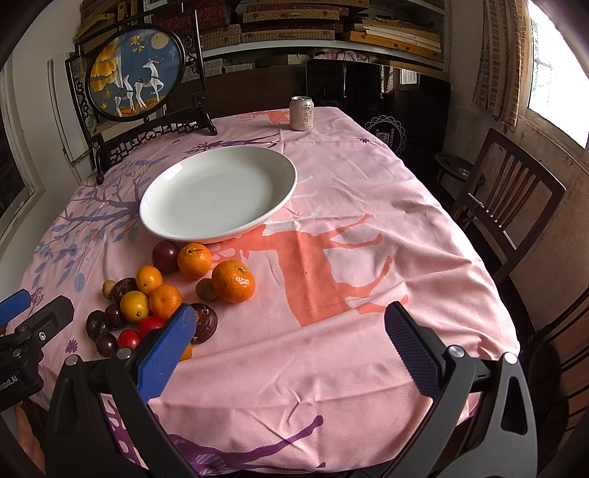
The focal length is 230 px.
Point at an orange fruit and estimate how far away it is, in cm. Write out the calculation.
Location: (234, 282)
Edge pixels: (220, 263), (246, 300)
Size in pixels = sqrt((246 - 220)**2 + (300 - 263)**2) = 45 px
Actual size ~ 4.3 cm
Distance from the camera = focal length * actual size / size in pixels = 230 * 4.3 / 45 = 22.0 cm
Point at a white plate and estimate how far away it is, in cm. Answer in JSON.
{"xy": [213, 196], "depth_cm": 34.4}
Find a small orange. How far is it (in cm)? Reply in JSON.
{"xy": [164, 298], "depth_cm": 19.7}
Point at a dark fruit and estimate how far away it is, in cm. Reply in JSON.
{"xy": [207, 321], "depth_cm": 19.2}
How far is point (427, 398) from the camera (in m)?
0.133
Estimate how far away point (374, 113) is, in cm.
111.0
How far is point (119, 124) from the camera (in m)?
1.003
